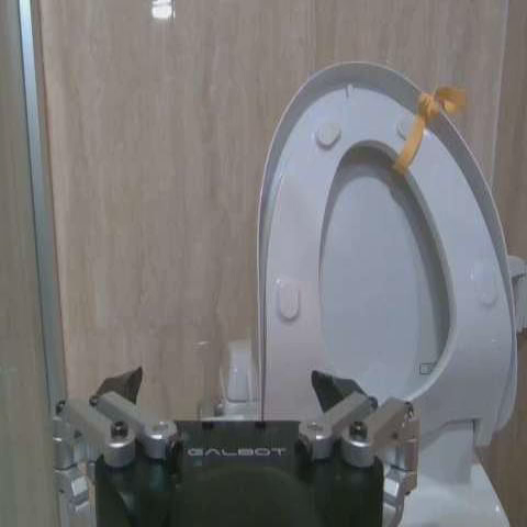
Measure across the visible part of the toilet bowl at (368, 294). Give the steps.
Real span: about 38.3 cm
Edges: (258, 294), (513, 294)
Span in the image = 513 - 258 = 255 px
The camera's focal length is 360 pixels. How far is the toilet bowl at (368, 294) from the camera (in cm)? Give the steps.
Distance from the camera = focal length * real span / span in the image = 360 * 38.3 / 255 = 54.1 cm
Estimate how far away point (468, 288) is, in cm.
52.1
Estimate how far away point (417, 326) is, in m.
0.579
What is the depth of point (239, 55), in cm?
80.1
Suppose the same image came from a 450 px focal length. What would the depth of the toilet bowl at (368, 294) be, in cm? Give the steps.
Distance from the camera = focal length * real span / span in the image = 450 * 38.3 / 255 = 67.6 cm
